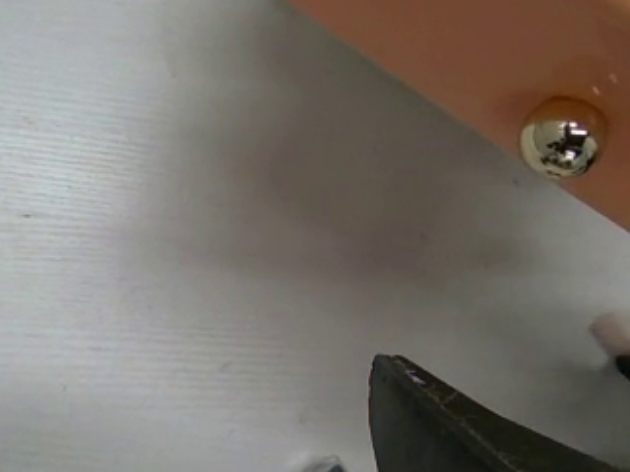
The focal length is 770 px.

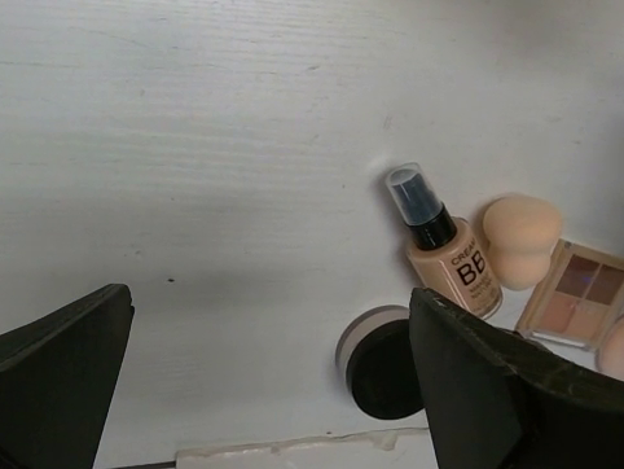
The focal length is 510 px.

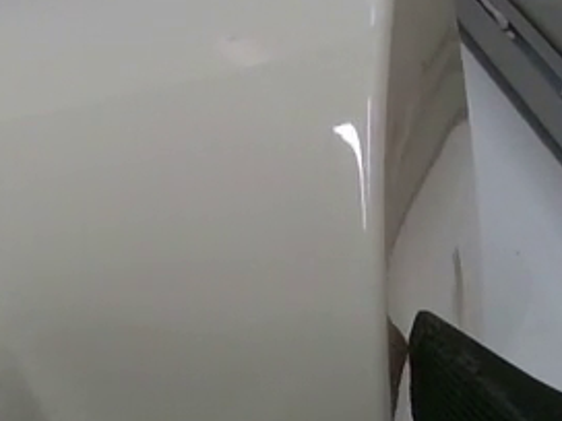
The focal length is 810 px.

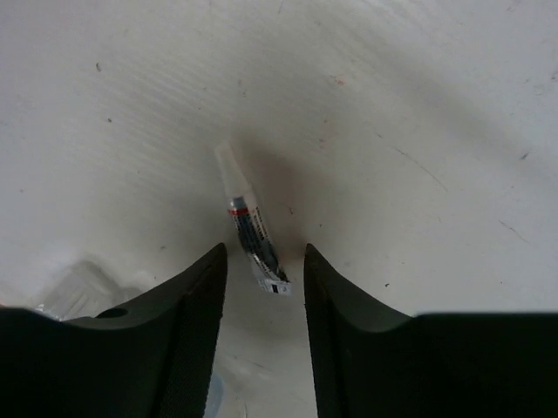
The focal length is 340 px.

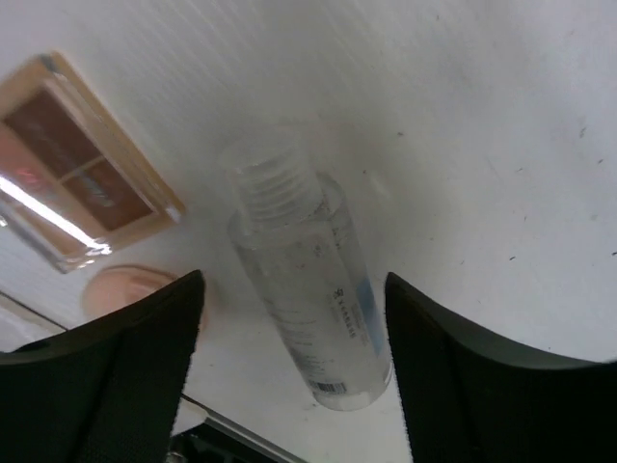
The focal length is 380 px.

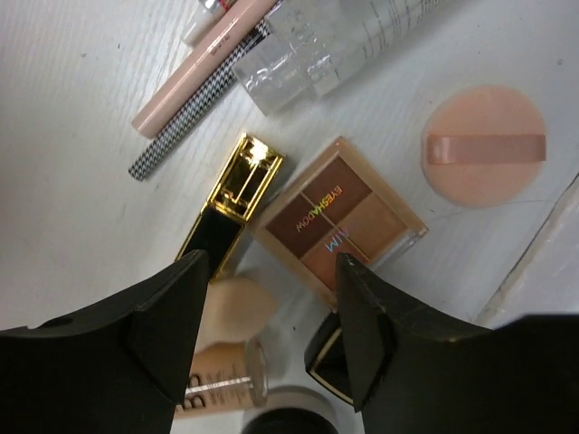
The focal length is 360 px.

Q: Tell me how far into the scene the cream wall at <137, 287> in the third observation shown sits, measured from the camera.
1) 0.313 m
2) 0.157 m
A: 2
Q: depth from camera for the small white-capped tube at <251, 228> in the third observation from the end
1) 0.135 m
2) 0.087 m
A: 1
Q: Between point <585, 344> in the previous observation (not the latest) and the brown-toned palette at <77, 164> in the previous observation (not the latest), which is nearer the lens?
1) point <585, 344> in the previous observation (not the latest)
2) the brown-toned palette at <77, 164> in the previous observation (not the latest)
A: 2
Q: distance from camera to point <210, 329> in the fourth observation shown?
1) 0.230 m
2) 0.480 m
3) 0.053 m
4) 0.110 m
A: 4
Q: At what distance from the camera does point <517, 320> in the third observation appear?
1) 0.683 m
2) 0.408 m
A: 2
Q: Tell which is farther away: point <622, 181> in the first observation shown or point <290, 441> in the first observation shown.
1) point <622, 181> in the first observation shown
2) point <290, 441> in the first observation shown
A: 2
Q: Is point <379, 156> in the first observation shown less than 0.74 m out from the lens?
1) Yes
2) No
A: 1
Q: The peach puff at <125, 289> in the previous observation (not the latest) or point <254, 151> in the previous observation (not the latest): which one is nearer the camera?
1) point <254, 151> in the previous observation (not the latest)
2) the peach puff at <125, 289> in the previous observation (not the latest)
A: 1
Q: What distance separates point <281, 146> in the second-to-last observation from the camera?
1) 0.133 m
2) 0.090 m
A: 1
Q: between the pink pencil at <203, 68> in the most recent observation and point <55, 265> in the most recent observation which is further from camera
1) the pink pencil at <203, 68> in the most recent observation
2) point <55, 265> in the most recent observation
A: 2
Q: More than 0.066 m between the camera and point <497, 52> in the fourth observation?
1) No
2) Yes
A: 2
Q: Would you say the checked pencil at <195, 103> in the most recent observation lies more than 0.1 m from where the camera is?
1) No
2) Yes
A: 2
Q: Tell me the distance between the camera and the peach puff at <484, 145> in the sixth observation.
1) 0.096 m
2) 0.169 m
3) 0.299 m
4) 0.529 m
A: 2
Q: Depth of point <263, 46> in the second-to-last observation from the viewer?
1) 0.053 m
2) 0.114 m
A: 2
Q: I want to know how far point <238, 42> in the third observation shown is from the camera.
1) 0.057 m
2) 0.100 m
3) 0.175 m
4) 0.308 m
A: 3
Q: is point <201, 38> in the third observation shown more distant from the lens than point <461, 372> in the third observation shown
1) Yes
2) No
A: 1
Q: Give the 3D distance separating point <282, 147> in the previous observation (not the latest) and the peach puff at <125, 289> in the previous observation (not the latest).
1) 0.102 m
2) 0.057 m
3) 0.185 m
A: 1
